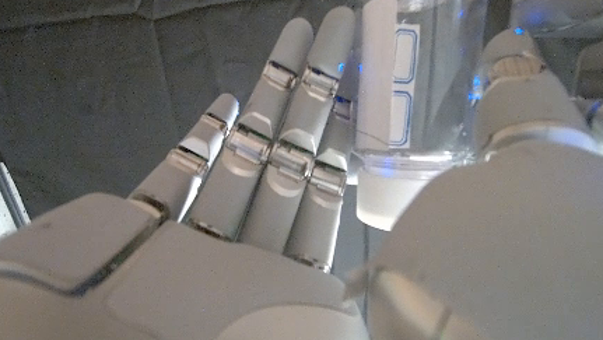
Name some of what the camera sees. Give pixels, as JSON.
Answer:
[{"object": "clear bottle", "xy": [413, 66]}]

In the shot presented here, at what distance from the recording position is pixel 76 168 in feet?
2.039

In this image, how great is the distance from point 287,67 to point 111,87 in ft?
1.924

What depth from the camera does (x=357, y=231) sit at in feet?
2.351

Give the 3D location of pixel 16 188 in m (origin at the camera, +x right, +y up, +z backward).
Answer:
(-0.616, -0.036, -0.625)

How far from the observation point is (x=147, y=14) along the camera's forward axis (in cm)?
54.3

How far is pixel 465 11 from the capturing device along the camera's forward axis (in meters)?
0.123

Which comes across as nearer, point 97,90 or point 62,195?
point 97,90

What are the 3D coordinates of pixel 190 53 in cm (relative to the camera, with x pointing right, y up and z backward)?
(-20.8, 20.0, -56.9)

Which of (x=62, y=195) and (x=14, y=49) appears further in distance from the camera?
(x=62, y=195)

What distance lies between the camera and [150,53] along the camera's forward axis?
56.3 centimetres

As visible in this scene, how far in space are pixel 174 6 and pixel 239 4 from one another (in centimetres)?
11.7

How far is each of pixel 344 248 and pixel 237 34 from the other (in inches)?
18.97

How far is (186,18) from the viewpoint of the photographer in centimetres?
55.0

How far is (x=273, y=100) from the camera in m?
0.123

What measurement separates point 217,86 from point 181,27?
113 millimetres

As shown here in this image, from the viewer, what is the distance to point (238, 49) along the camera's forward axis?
57.4 cm

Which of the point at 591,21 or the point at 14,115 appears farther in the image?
the point at 14,115
